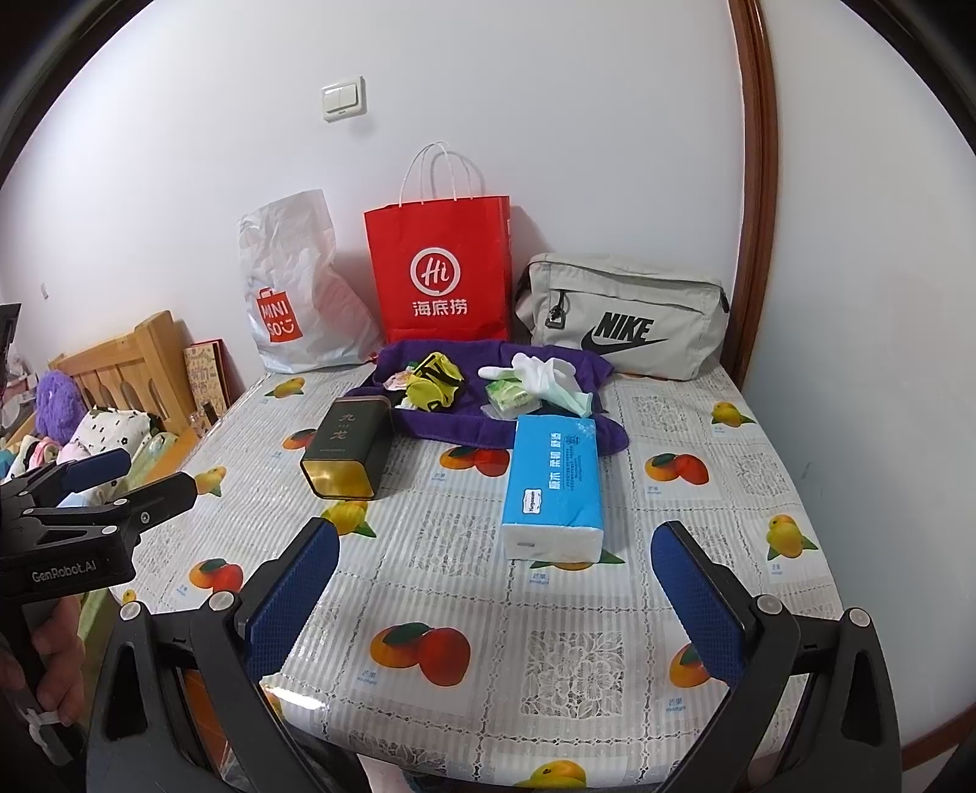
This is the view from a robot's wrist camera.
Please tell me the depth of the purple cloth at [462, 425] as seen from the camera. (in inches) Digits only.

18.1

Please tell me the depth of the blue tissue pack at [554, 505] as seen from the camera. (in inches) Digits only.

12.4

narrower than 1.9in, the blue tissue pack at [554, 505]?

no

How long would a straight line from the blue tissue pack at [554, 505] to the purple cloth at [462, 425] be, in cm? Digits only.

18.3

